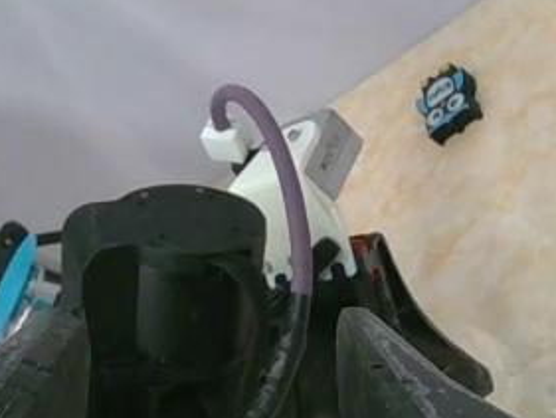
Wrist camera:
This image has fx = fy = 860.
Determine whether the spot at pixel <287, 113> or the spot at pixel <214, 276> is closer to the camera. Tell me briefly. Should be the spot at pixel <214, 276>.
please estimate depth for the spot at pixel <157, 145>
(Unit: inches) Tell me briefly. Estimated at 39.5 in.
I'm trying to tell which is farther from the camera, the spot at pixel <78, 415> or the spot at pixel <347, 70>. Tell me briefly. The more distant is the spot at pixel <347, 70>.
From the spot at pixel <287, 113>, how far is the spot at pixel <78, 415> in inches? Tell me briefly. Just about 32.9 in.
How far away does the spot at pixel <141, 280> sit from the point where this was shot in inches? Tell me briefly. Estimated at 11.1 in.
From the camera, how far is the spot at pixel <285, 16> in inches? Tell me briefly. Maybe 33.6 in.
